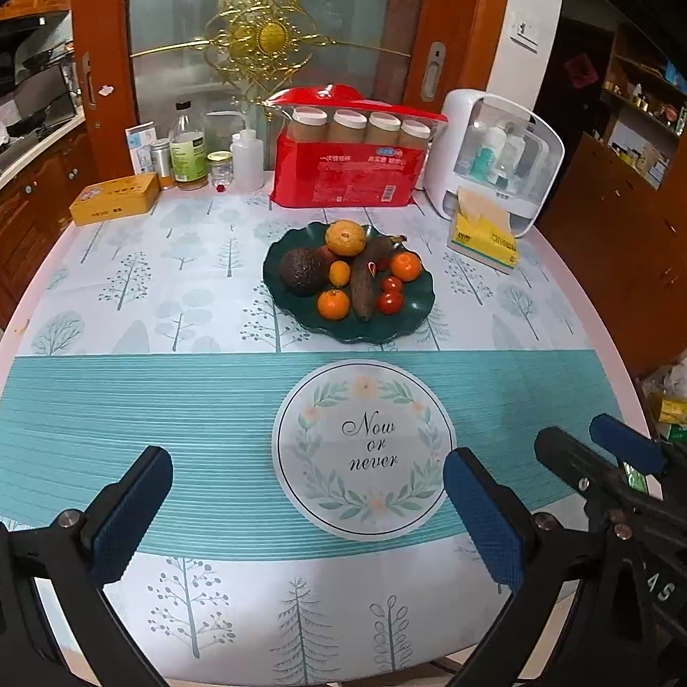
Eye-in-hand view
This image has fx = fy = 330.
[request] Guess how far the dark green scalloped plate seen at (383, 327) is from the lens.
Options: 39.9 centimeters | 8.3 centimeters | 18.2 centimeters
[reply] 39.9 centimeters
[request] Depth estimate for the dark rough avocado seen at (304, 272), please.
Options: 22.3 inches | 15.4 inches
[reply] 15.4 inches
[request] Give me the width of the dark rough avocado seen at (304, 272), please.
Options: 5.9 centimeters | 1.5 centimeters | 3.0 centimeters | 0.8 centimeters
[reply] 5.9 centimeters
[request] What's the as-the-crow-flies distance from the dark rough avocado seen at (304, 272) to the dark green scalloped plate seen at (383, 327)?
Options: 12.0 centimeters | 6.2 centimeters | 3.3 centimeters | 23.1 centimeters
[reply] 12.0 centimeters
